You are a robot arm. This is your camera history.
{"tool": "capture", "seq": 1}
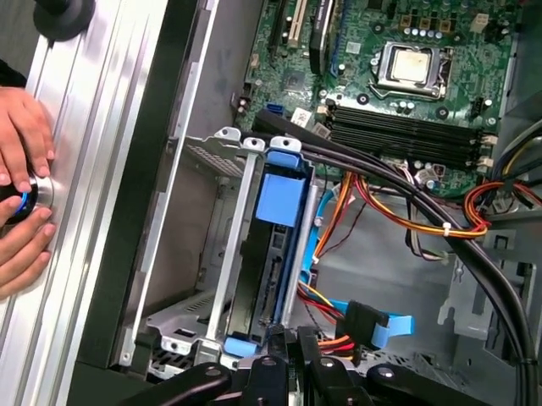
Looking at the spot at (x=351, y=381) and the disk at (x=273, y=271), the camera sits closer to the spot at (x=351, y=381).
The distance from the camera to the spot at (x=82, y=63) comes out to 0.40 m.
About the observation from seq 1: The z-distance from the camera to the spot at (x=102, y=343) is 0.18 m.
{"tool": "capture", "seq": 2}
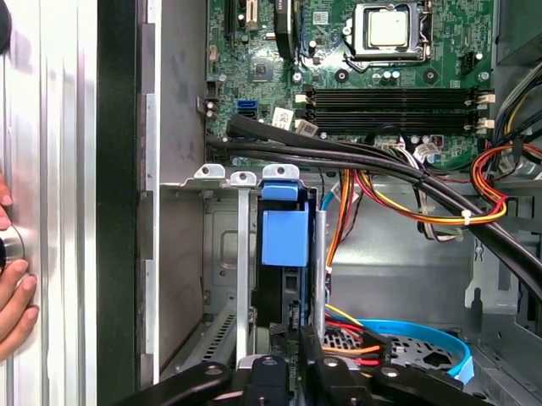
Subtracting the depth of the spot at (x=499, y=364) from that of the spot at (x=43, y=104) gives 0.09 m.
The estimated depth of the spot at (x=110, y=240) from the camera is 0.15 m.
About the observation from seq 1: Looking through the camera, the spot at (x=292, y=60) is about 0.34 m away.
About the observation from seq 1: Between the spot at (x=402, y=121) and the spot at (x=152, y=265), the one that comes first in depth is the spot at (x=152, y=265).
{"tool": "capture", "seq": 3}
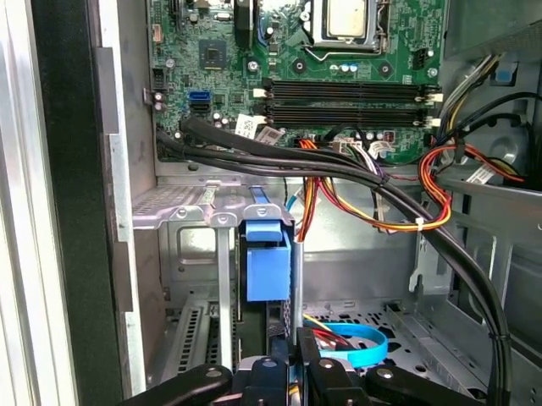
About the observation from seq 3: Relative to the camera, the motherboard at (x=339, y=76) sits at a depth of 0.29 m.
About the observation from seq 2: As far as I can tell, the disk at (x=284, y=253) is 0.16 m from the camera.
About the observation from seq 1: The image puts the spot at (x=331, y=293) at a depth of 0.34 m.
